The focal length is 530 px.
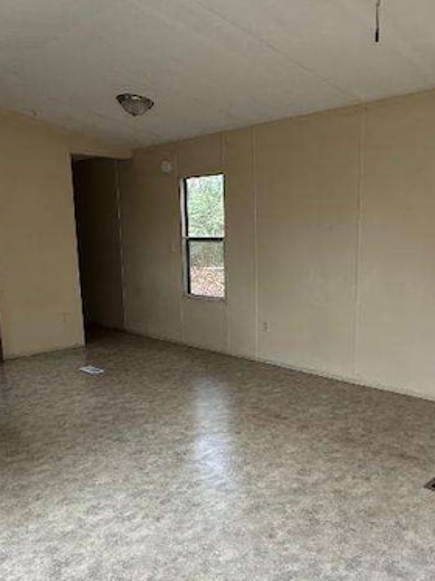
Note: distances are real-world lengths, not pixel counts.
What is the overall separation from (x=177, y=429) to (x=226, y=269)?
8.15ft

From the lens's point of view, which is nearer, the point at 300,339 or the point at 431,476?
the point at 431,476

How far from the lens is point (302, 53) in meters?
3.79

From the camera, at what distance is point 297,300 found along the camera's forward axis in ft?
17.4

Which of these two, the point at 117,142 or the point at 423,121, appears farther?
the point at 117,142

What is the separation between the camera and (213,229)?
614cm

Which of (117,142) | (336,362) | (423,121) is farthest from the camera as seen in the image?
(117,142)

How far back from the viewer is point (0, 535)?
2.62m

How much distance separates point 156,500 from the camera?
285 cm

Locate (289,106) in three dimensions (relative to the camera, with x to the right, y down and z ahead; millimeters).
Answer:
(667, -1605, 4858)

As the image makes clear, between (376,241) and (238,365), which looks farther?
(238,365)

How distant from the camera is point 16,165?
612 cm

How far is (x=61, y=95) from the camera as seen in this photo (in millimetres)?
5283

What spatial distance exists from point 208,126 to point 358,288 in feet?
7.64

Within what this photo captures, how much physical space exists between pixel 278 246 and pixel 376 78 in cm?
186

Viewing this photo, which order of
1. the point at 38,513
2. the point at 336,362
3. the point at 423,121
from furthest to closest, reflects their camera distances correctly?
the point at 336,362 → the point at 423,121 → the point at 38,513

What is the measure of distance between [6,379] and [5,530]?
2.90 metres

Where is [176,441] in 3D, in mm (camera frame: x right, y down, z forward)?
(-274, 1075, 3648)

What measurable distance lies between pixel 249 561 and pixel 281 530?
291 millimetres

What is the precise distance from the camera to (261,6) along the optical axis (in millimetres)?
3249

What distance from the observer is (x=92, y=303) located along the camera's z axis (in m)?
8.14

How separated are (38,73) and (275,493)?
397cm

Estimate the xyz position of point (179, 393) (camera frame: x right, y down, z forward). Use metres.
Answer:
(-0.32, 0.95, 4.74)
